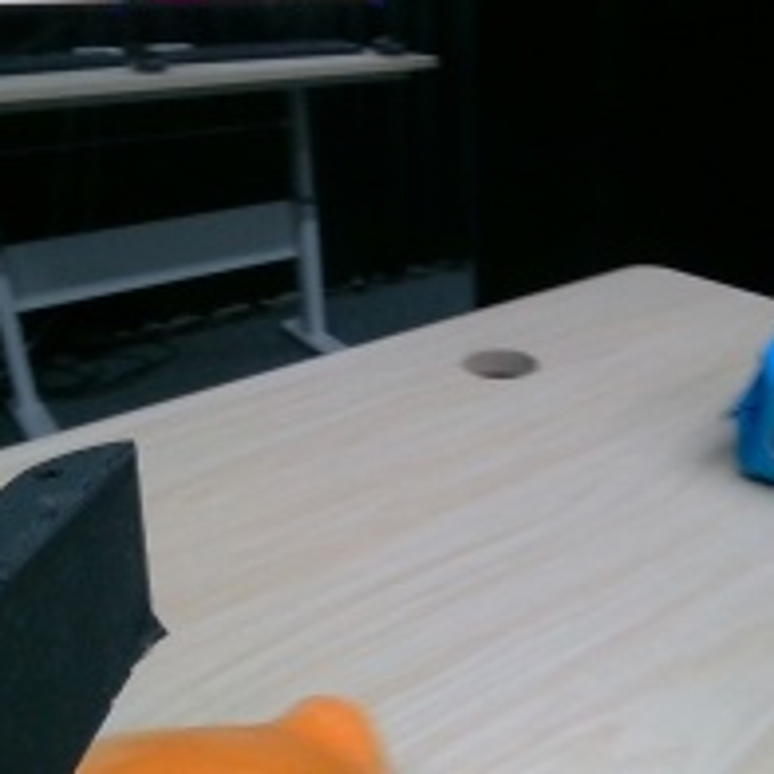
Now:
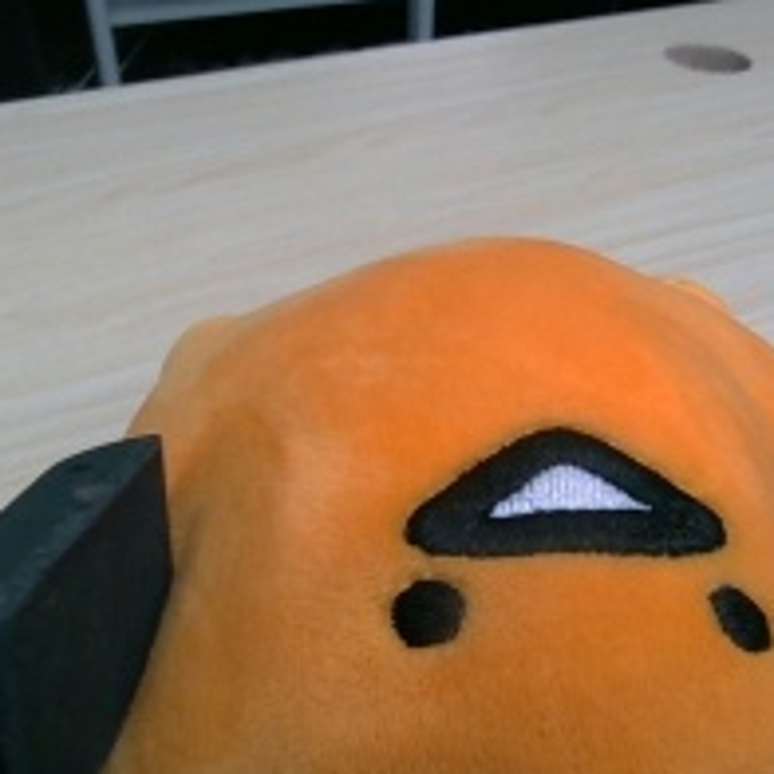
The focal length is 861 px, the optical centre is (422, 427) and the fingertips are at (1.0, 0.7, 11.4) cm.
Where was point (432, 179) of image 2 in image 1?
[245, 526]
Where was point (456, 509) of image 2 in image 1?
out of view
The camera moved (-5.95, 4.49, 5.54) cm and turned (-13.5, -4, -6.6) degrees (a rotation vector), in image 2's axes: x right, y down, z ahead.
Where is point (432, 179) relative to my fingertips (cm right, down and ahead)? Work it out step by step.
In image 1: (245, 526)
Lens distortion: small
Without the rotation = (245, 526) rotated by (13.5, 4, 6.6) degrees = (308, 305)
Parallax in y = 305 − 179 = 126 px
Pixels from centre = 305 − 427 = -122 px
Depth = (focal length × move down − pixels from centre × move ahead) / parallax = (861 × 4.49 − (-122) × 5.54) / 126 = (3865.89 − (-675.88)) / 126 = 4541.77 / 126 = 36.0 cm
Right of the camera = (x − centre x) × depth / focal length = (432 − 422) × 36.0 / 861 = 0.4 cm
Down from the camera = (y − centre y) × depth / focal length = (179 − 427) × 36.0 / 861 = -10.4 cm
From the fingertips = (right, down, depth) − fingertips = (0.4, -10.4, 36.0) − (1.0, 0.7, 11.4) = (-0.6, -11.1, 24.6) cm
Would closing now pinch that exact spot? no
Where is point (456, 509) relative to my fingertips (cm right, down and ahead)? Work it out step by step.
In image 1: out of view, so can't triangulate
Depth ≈ 8.8 cm
Right of the camera = (x − centre x) × depth / focal length = (456 − 422) × 8.8 / 861 = 0.3 cm
Down from the camera = (y − centre y) × depth / focal length = (509 − 427) × 8.8 / 861 = 0.8 cm
From the fingertips = (right, down, depth) − fingertips = (0.3, 0.8, 8.8) − (1.0, 0.7, 11.4) = (-0.7, 0.1, -2.6) cm
Would closing now pinch that exact spot? yes
